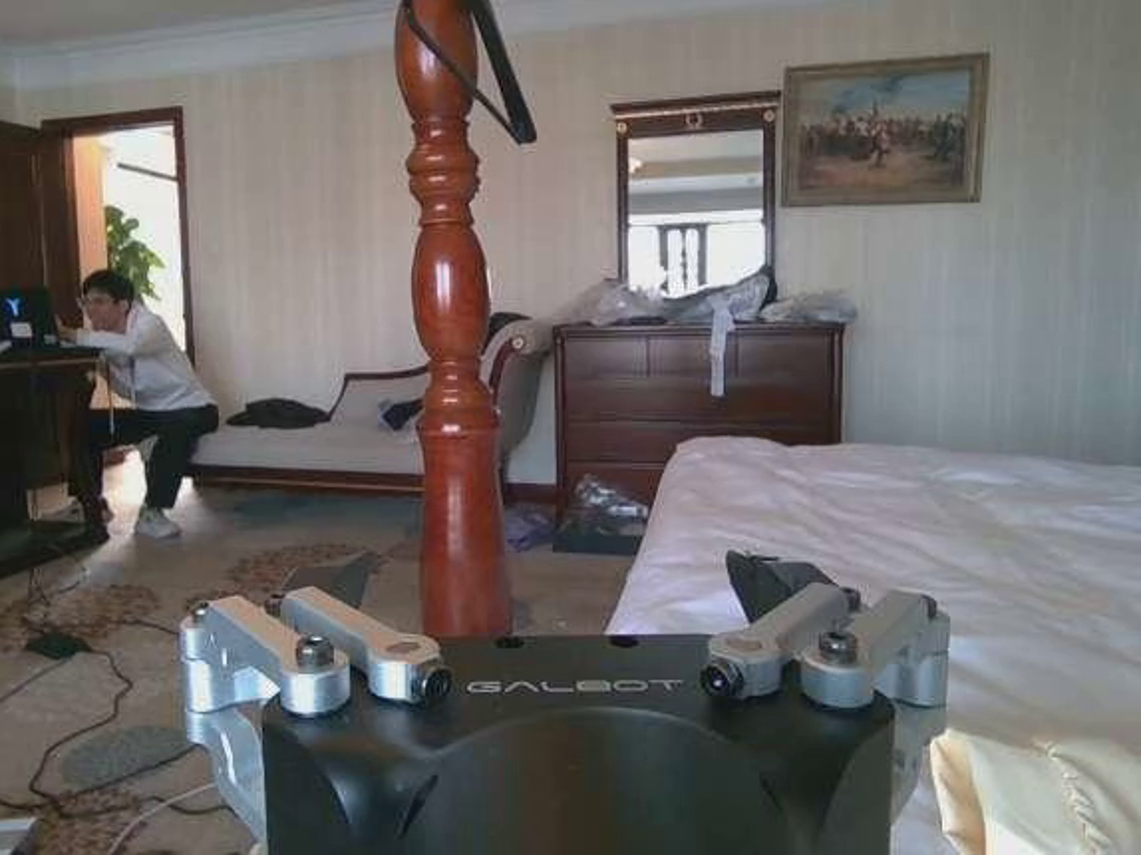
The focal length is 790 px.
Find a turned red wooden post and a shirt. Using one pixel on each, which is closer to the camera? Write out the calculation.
Turned red wooden post: at (462, 545), depth ≈ 79.4 cm
Shirt: at (150, 368), depth ≈ 351.4 cm
Compare the depths: 79.4 < 351.4
Closer to the camera: turned red wooden post
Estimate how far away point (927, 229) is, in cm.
341.2
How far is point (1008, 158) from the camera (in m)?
3.304
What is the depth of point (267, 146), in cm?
417.5
